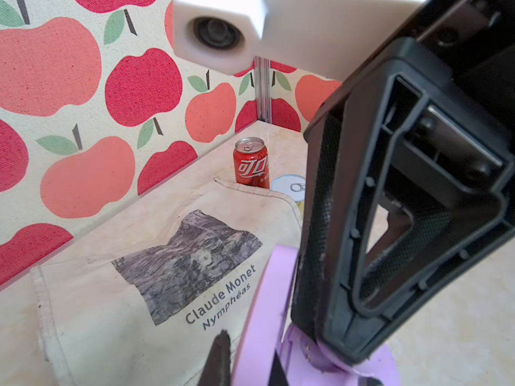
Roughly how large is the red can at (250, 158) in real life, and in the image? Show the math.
Real size ≈ 8.4 cm
Edge pixels: (249, 137), (252, 185)
Size in the image = √((252 − 249)² + (185 − 137)²) = 48 px
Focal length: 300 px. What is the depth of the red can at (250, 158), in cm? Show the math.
Depth = focal length × real size / size in the image = 300 × 8.4 / 48 = 52.5 cm
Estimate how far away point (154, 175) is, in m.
0.712
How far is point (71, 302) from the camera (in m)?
0.343
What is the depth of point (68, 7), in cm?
49.6
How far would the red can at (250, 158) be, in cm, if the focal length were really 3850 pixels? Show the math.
Depth = focal length × real size / size in the image = 3850 × 8.4 / 48 = 673.8 cm
